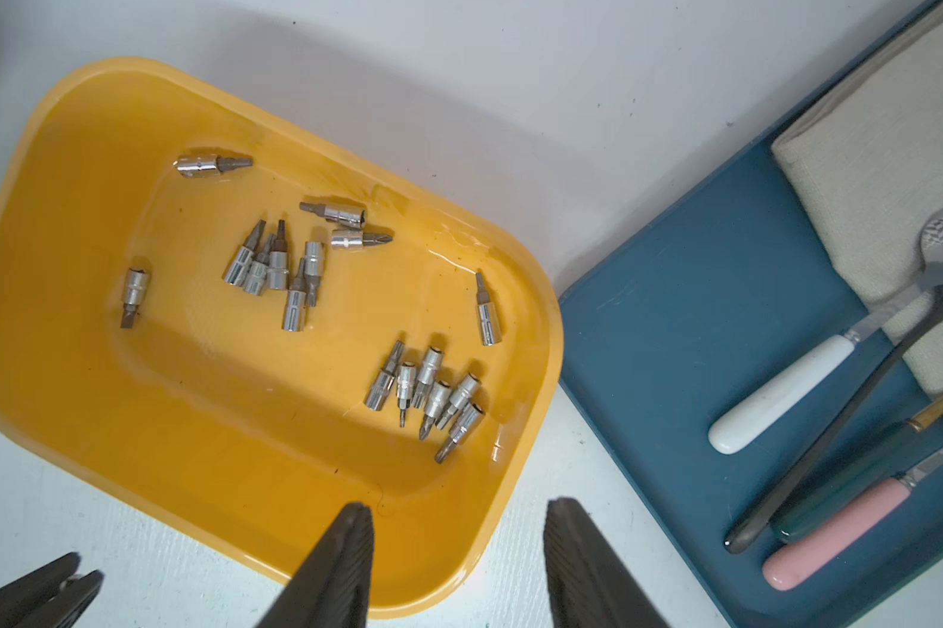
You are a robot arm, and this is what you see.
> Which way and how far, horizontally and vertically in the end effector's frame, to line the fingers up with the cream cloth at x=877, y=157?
right: 8.8 inches, up: 2.0 inches
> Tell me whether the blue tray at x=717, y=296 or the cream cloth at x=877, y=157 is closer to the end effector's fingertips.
the blue tray
